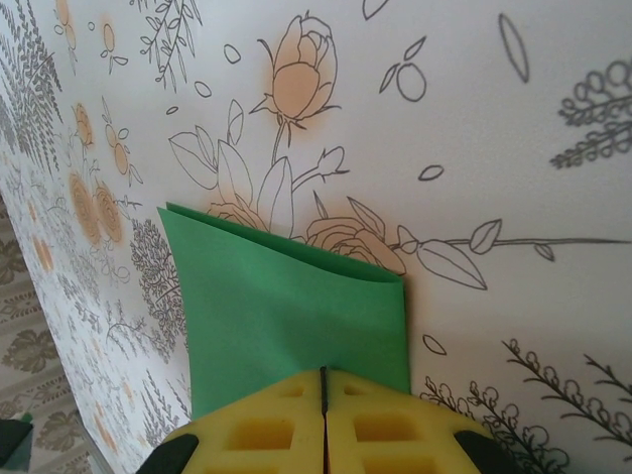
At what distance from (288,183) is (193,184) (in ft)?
0.142

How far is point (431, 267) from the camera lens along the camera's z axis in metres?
0.064

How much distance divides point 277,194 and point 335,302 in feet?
0.088

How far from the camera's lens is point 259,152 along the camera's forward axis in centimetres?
8.8

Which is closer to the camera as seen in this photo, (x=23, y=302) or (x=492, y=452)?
(x=492, y=452)

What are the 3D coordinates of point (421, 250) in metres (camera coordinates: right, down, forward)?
(0.017, 0.002, 0.064)

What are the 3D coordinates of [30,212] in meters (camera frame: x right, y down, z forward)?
(-0.252, -0.022, 0.346)

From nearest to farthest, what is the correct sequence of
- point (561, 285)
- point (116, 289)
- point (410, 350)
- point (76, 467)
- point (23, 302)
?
1. point (561, 285)
2. point (410, 350)
3. point (116, 289)
4. point (23, 302)
5. point (76, 467)

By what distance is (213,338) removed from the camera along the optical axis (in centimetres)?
13.0

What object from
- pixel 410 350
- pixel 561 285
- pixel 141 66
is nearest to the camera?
pixel 561 285

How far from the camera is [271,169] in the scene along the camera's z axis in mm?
87

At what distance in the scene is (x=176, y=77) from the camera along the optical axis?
0.342 feet

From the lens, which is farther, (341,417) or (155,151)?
(155,151)

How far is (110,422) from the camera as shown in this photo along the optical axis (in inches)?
14.29

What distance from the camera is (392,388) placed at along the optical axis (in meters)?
0.078

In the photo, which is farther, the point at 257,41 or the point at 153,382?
the point at 153,382

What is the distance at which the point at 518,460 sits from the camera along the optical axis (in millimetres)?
62

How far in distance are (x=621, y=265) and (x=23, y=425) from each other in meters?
0.107

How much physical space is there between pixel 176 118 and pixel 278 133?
44mm

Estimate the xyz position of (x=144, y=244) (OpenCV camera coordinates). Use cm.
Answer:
(-6.9, 0.3, 15.9)

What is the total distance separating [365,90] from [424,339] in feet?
0.143

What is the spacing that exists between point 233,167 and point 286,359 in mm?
51

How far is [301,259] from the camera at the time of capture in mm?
87
